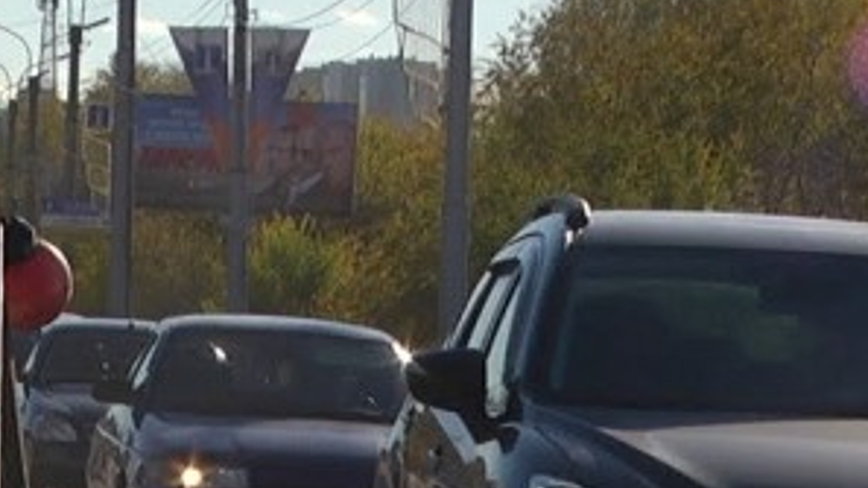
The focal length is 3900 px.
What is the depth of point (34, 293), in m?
10.55
